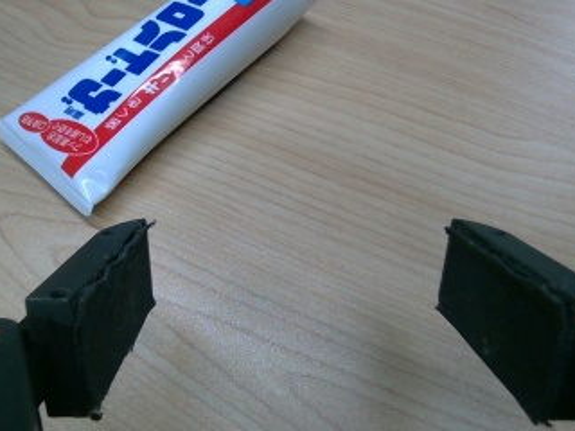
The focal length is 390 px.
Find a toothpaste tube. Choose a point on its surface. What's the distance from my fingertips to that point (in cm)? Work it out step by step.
Where the fingertips would meet: pixel (292, 245), depth ≈ 11.2 cm
Toothpaste tube: pixel (88, 126), depth ≈ 14.0 cm
Forward = object depth − fingertip depth = 14.0 − 11.2 = 2.8 cm
Right of the fingertips ≈ -7.1 cm
Down from the fingertips ≈ -4.1 cm
Distance = √(forward² + right² + down²) = √(2.8² + (-7.1)² + (-4.1)²) = 8.7 cm
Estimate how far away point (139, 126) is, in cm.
14.2
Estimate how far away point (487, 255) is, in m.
0.077
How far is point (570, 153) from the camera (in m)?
0.157
